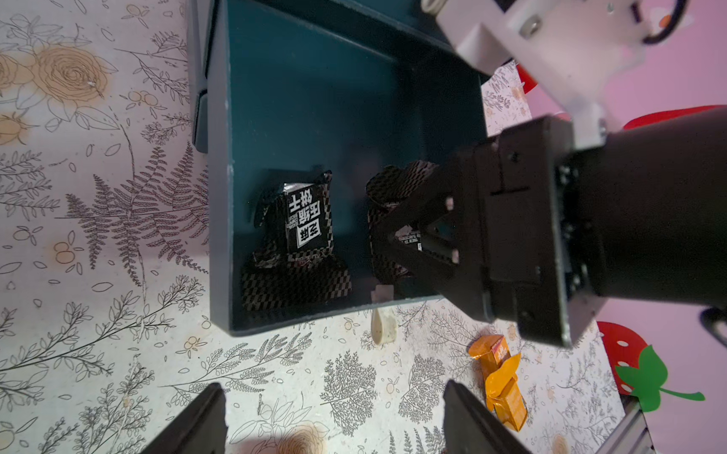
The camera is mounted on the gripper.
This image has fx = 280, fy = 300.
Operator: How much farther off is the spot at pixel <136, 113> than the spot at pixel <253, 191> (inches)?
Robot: ~1.4 inches
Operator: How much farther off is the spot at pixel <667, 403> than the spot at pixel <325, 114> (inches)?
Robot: ~13.6 inches
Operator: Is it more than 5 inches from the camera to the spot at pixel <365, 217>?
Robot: yep
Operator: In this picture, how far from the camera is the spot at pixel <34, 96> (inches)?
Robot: ~6.8 inches
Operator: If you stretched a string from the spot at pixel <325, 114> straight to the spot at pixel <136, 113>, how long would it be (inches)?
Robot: ~5.7 inches
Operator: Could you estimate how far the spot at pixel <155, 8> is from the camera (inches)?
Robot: ~9.0 inches
